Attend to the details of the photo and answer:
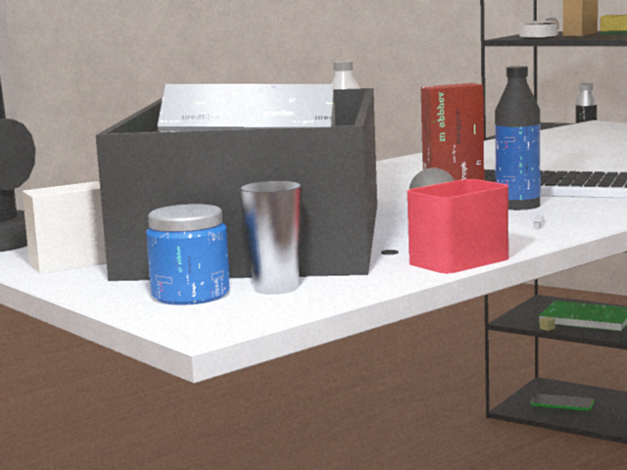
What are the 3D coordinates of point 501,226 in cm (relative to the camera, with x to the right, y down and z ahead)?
(21.6, -1.0, 138.1)

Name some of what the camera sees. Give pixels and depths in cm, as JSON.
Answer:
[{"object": "bottle", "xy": [518, 141], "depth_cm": 164.3}, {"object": "bin", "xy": [458, 225], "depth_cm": 134.1}]

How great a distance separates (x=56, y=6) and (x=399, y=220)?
372.0 cm

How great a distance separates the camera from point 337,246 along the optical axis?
1353mm

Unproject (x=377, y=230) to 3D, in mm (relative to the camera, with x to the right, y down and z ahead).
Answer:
(84, -6, 1580)

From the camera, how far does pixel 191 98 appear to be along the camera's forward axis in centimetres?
136.2

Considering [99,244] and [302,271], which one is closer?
[302,271]

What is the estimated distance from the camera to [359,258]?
1354 mm

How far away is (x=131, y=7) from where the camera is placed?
4.80 metres

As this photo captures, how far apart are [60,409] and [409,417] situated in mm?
900

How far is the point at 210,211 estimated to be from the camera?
1276 mm

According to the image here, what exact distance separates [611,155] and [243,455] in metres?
1.15

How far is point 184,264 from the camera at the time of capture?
1255mm

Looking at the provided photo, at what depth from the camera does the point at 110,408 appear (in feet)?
10.09

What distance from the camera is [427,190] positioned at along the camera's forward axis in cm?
140.1

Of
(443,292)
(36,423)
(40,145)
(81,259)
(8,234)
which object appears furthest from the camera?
(40,145)

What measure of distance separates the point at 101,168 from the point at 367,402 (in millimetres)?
1794

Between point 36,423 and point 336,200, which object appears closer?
point 336,200
